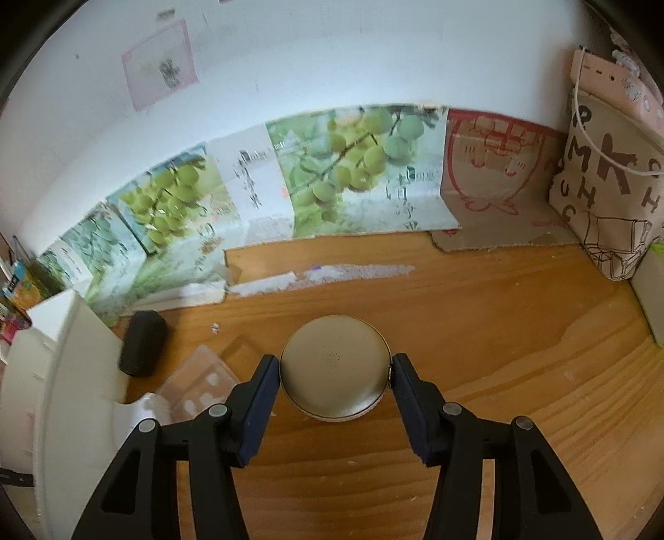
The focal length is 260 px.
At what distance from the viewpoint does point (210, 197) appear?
22.9 centimetres

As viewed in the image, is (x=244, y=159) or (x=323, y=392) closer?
(x=323, y=392)

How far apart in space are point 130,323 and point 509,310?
1.025 ft

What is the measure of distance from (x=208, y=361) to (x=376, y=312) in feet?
0.383

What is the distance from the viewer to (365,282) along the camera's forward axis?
0.635 ft

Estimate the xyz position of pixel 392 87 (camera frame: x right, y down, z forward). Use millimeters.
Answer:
(47, -170, 157)

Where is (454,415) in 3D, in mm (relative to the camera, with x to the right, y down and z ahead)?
(37, 39, 68)

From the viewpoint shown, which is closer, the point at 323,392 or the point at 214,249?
the point at 323,392

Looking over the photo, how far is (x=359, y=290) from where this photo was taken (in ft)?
0.624

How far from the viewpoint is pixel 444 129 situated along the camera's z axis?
184mm

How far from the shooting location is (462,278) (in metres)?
0.183

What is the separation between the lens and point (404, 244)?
0.698 feet

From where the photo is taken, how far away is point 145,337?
0.547 feet

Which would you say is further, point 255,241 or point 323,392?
point 255,241

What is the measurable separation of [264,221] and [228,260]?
2.25 inches

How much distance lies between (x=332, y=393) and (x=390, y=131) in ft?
0.684

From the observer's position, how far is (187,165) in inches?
7.70

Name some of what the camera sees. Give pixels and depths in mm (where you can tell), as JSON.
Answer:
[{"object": "wooden table", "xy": [498, 332], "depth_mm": 151}, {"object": "black case", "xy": [141, 348], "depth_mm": 161}, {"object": "round gold tin", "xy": [335, 374], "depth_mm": 109}, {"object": "clear plastic tray", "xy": [203, 386]}]
